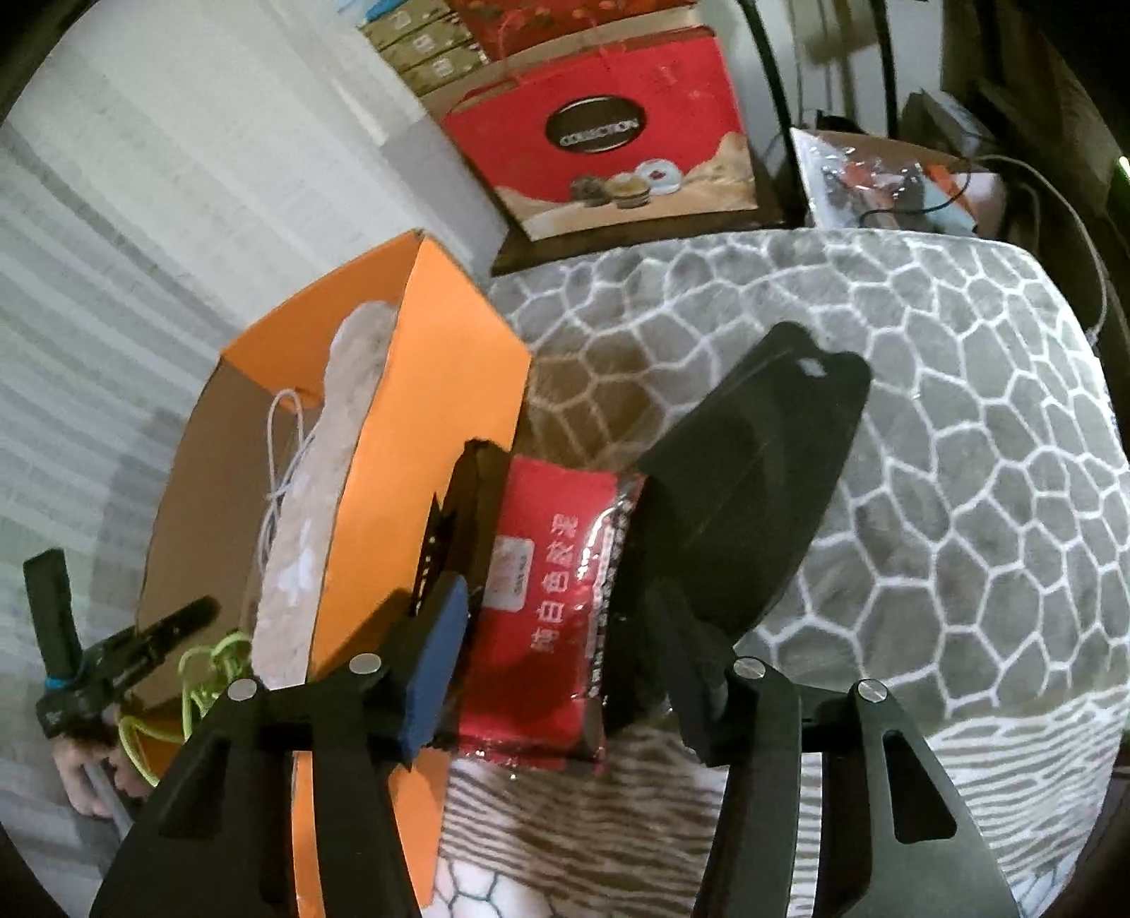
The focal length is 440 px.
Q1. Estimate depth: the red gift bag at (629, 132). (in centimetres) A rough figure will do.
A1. 38 cm

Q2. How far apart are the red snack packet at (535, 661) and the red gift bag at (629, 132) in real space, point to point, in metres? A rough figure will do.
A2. 0.52 m

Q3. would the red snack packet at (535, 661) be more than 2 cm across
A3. yes

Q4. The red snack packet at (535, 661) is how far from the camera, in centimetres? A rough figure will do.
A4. 12 cm

